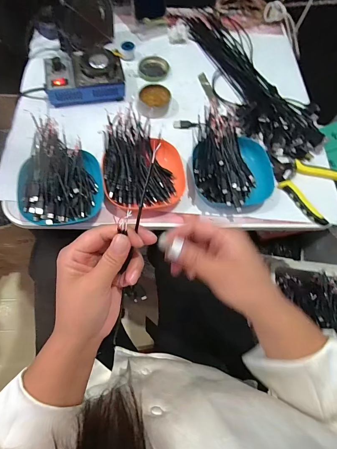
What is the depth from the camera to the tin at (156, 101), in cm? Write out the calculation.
Edges: (154, 84), (154, 118)
Physical span parallel to the image plane ≈ 6.7 cm
Apparent span = 118 - 84 = 34 px
Focal length ≈ 280 px
Distance from the camera = focal length · physical span / apparent span = 280 · 6.7 / 34 = 55.2 cm
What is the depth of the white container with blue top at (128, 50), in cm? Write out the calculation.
Edges: (127, 41), (127, 60)
Physical span parallel to the image plane ≈ 4.3 cm
Apparent span = 60 - 41 = 19 px
Distance from the camera = focal length · physical span / apparent span = 280 · 4.3 / 19 = 63.4 cm
